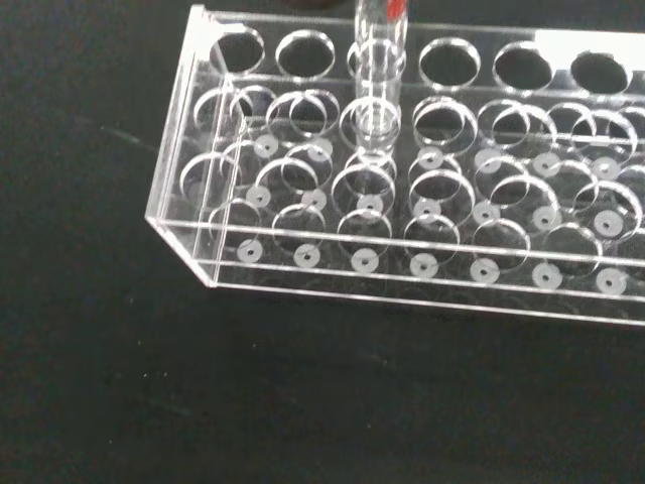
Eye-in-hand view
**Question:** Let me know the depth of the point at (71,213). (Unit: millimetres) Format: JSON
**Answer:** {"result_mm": 271}

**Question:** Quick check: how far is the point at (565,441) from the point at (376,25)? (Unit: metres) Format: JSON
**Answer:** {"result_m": 0.161}

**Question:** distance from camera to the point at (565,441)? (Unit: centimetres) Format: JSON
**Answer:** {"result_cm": 22.7}

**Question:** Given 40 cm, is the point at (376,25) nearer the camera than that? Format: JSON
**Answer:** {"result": true}

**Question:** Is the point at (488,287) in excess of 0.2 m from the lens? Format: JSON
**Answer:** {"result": true}

